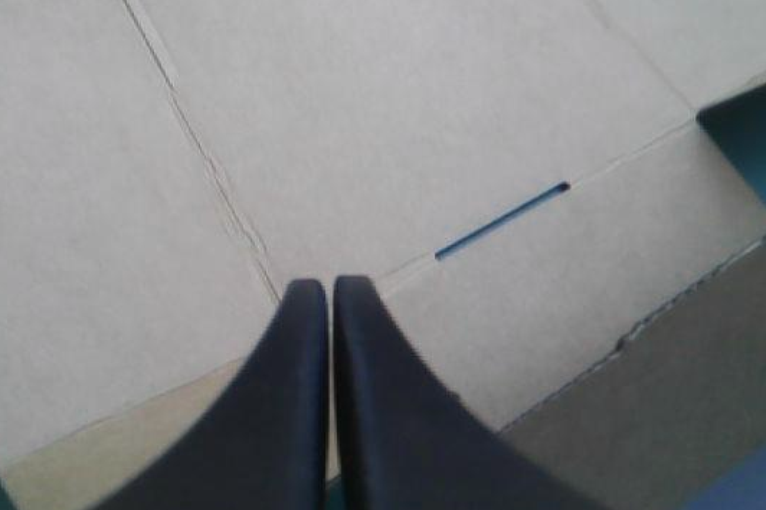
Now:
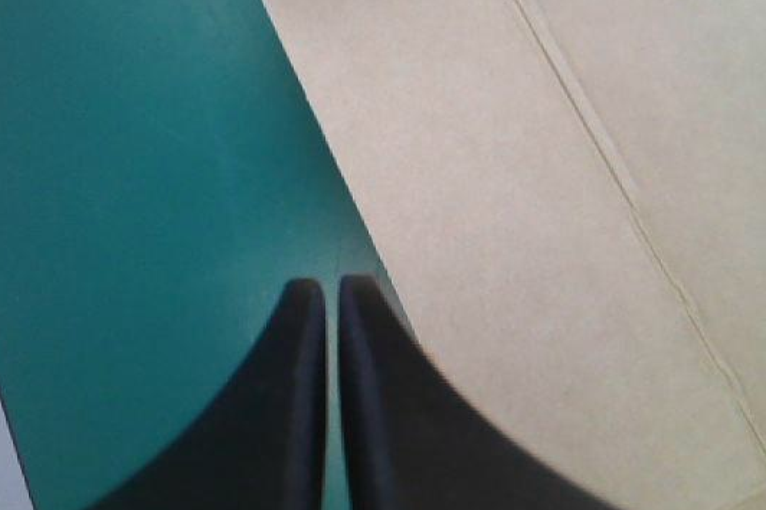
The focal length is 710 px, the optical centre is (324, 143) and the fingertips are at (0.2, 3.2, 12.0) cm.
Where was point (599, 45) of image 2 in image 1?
out of view
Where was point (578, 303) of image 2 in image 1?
[111, 181]
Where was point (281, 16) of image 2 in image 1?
out of view
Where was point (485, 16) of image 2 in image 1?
out of view
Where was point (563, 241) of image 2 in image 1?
[104, 125]
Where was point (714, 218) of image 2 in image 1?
[243, 96]
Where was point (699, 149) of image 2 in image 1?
[231, 39]
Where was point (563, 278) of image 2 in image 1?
[101, 160]
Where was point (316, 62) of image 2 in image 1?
out of view
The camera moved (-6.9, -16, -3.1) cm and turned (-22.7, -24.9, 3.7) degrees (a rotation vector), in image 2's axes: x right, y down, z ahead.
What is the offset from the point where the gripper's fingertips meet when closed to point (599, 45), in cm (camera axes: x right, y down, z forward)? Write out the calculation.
In image 1: out of view, so can't triangulate
Depth ≈ 29.7 cm
Right of the camera = (x - centre x) × depth / focal length = (599 - 324) × 29.7 / 710 = 11.5 cm
Down from the camera = (y - centre y) × depth / focal length = (45 - 143) × 29.7 / 710 = -4.1 cm
Offset = (right, down, depth) - fingertips = (11.5, -4.1, 29.7) - (0.2, 3.2, 12.0) = (11.3, -7.3, 17.7) cm
Between the fingers? no
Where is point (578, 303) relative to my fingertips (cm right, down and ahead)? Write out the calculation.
In image 1: (111, 181)
Lens distortion: small
Corrected for the turn = (111, 181) rotated by (22.7, 24.9, -3.7) degrees = (421, -107)
Parallax in y = -107 - 303 = -410 px
Pixels from centre = -107 - 143 = -250 px
Depth = (focal length × move down - pixels from centre × move ahead) / parallax = (710 × (-16) - (-250) × (-3.1)) / (-410) = (-11360 - 775) / (-410) = -12135 / (-410) = 29.6 cm
Right of the camera = (x - centre x) × depth / focal length = (578 - 324) × 29.6 / 710 = 10.6 cm
Down from the camera = (y - centre y) × depth / focal length = (303 - 143) × 29.6 / 710 = 6.7 cm
Offset = (right, down, depth) - fingertips = (10.6, 6.7, 29.6) - (0.2, 3.2, 12.0) = (10.4, 3.5, 17.6) cm
Between the fingers? no
